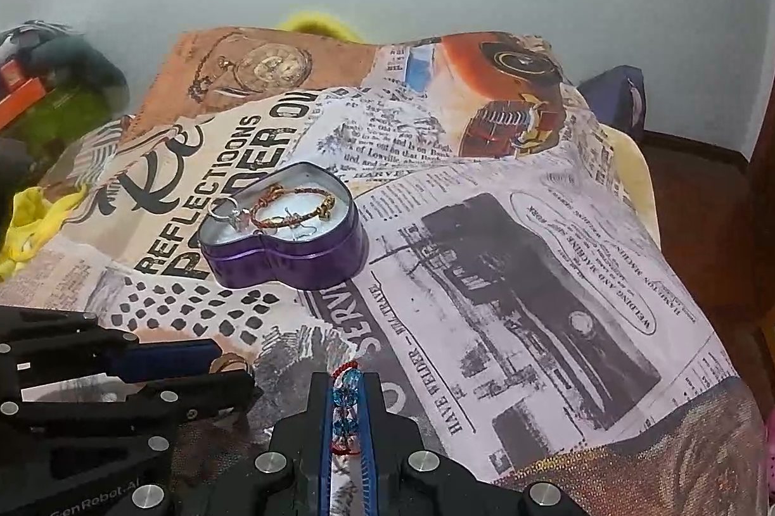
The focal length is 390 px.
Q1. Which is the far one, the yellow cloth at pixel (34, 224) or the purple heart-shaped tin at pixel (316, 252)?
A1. Of the yellow cloth at pixel (34, 224) and the purple heart-shaped tin at pixel (316, 252), the one farther from the camera is the yellow cloth.

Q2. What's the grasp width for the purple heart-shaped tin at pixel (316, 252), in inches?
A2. A grasp on the purple heart-shaped tin at pixel (316, 252) requires a jaw opening of about 3.7 in.

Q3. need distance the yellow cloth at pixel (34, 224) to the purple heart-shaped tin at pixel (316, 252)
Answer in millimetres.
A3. The direct distance between the yellow cloth at pixel (34, 224) and the purple heart-shaped tin at pixel (316, 252) works out to 631 mm.

